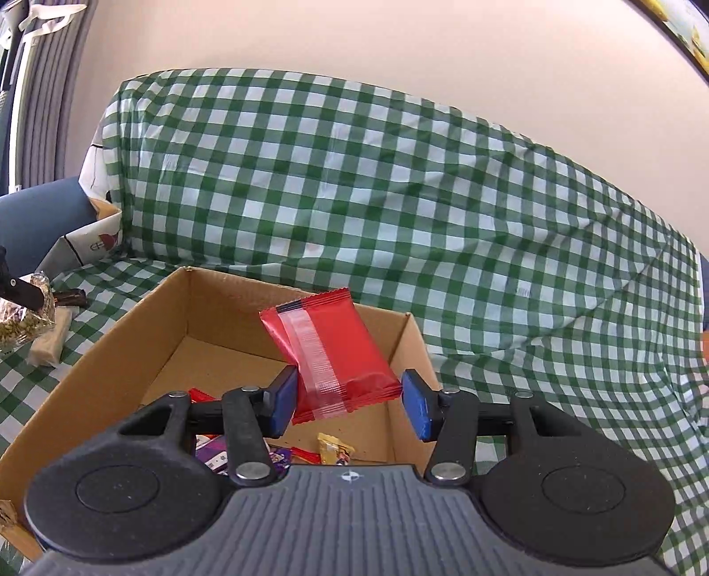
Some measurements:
Question: Of the two, the spot at <119, 321> and the spot at <251, 83>, which one is farther back?
Answer: The spot at <251, 83>

Question: i need the depth for the spot at <185, 303>
Answer: 0.376 m

Question: Compute the depth of the spot at <555, 107> in camera coordinates.
Answer: 0.633 m

Question: For the spot at <219, 234> and the spot at <403, 317>, which is farther from the camera?
Answer: The spot at <219, 234>

Question: Give the 3D distance separating the spot at <131, 105> and the spot at <185, 303>.
Answer: 0.491 m

Question: Say the depth of the spot at <131, 105>.
Answer: 0.488 m

